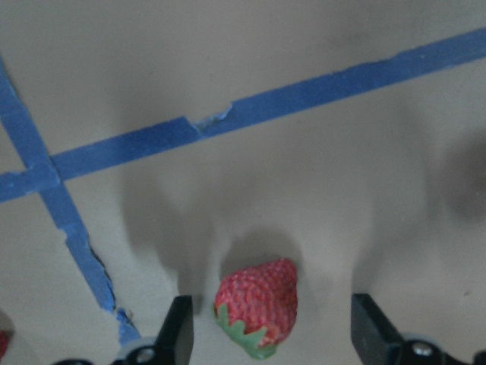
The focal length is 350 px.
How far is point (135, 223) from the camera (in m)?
0.13
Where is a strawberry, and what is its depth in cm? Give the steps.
Location: (255, 302)
Edges: (215, 310), (296, 308)
Size in pixels = √((296 − 215)² + (310 − 308)²) = 81 px
True size ≈ 3.0 cm
Depth = focal length × true size / size in pixels = 350 × 3.0 / 81 = 13.0 cm
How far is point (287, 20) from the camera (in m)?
0.11
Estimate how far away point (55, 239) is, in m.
0.13
